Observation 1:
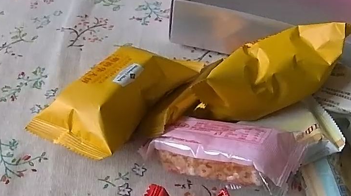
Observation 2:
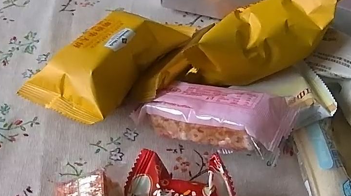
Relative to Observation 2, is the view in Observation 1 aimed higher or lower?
higher

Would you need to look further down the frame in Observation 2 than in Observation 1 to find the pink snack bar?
no

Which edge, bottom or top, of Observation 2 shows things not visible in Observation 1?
bottom

